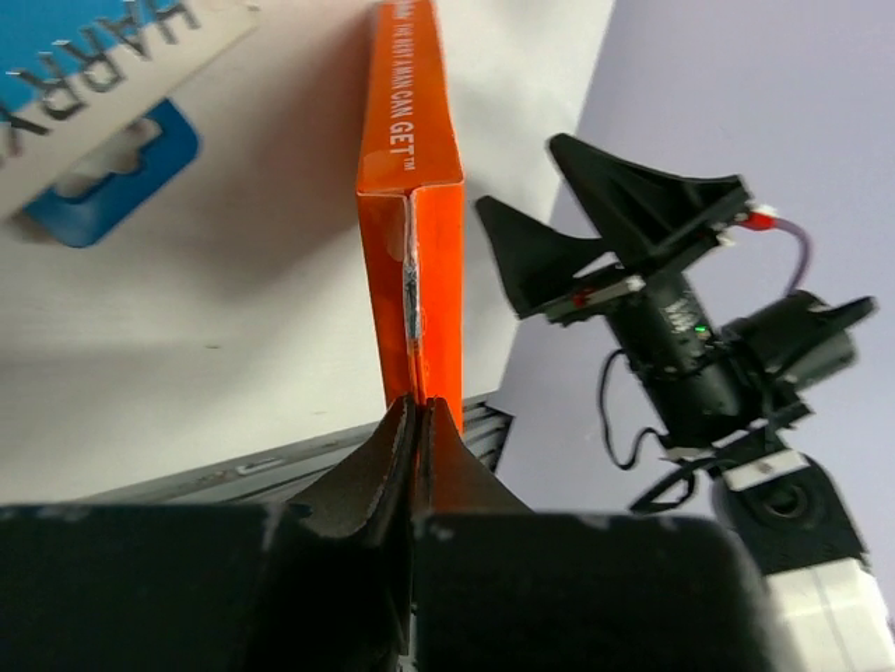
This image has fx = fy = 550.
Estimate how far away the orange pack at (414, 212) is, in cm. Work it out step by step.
Actual size ≈ 2.3 cm
Edge pixels: (360, 212), (462, 212)
Size in the image = 462 - 360 = 102 px
Distance from the camera = focal length * actual size / size in the image = 550 * 2.3 / 102 = 12.4 cm
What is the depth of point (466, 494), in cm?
8.1
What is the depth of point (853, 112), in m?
0.525
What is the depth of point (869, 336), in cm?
52.5
